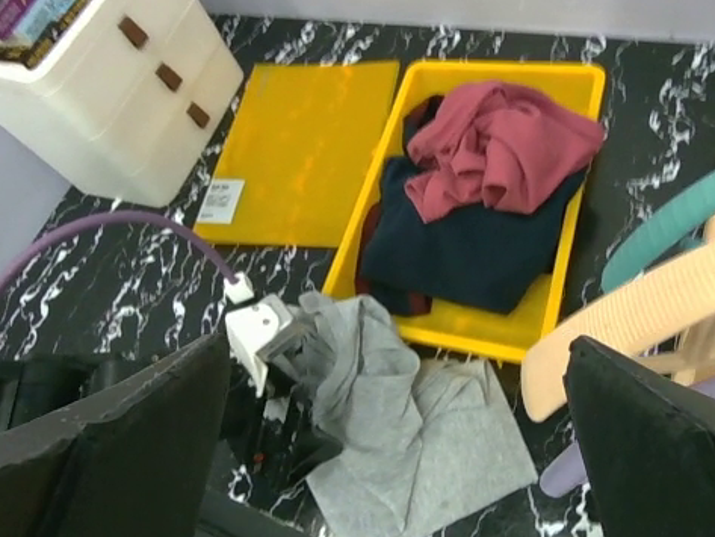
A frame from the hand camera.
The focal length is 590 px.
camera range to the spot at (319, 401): 0.578 metres.
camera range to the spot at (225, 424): 0.500 metres.
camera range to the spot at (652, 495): 0.093 metres.
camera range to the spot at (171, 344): 0.758 metres.
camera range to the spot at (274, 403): 0.517 metres.
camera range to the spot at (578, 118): 0.587 metres.
